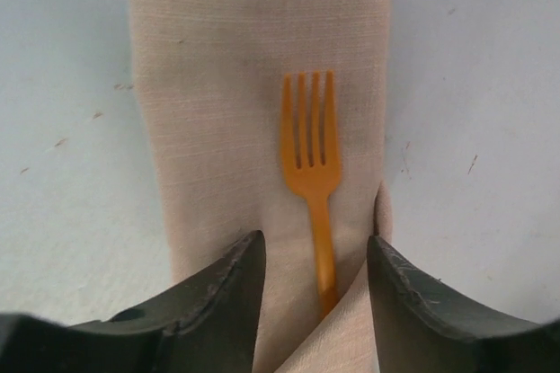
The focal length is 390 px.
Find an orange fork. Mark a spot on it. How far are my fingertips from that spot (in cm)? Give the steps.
Where the fingertips would meet: pixel (312, 246), depth ≈ 14.9 cm
Orange fork: pixel (310, 155), depth ≈ 15.5 cm
Ahead = object depth − fingertip depth = 15.5 − 14.9 = 0.6 cm
Right of the fingertips ≈ -0.1 cm
Down from the fingertips ≈ -3.5 cm
Straight-line distance = √(ahead² + right² + down²) = √(0.6² + (-0.1)² + (-3.5)²) = 3.6 cm
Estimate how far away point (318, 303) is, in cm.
16.8
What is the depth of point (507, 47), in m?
0.183
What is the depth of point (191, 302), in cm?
8.5
